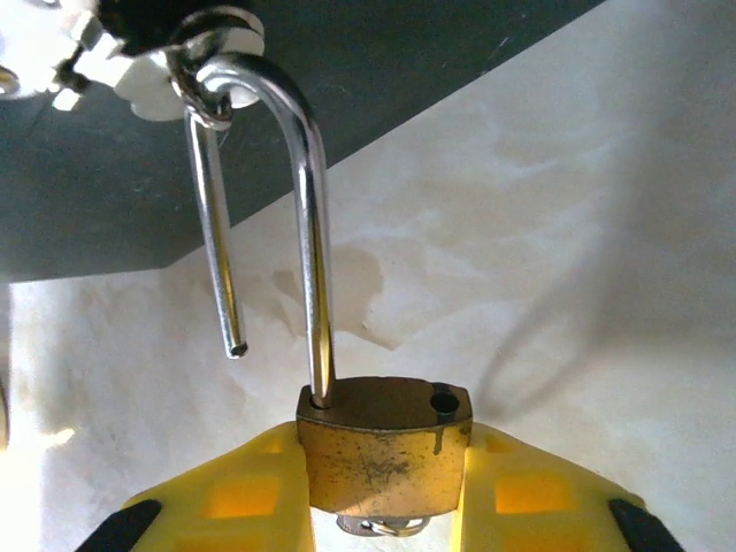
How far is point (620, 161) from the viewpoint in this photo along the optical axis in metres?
0.084

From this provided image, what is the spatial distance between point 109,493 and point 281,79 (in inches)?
9.40

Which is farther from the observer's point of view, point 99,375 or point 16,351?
point 16,351

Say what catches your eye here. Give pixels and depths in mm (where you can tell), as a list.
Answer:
- padlock (385, 449): 77 mm
- shackle (308, 230): 73 mm
- small metal ring (207, 109)

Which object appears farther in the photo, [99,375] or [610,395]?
[99,375]

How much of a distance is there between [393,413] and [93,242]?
0.344 feet

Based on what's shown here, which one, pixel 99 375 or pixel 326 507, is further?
pixel 99 375

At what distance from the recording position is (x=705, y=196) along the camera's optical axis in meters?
0.077

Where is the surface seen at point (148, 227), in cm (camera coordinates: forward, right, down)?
(13.1, -6.4, -1.6)

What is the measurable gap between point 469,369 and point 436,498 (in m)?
0.036

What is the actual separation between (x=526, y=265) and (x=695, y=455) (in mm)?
46

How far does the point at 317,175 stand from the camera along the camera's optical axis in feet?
0.227

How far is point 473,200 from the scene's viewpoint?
101mm

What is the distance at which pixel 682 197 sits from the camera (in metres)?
0.079

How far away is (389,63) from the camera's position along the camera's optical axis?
8.7cm

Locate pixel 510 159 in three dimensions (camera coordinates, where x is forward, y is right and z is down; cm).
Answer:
(9.5, 3.0, -2.6)

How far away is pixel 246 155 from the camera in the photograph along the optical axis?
0.103 meters

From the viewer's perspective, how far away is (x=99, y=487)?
0.229m
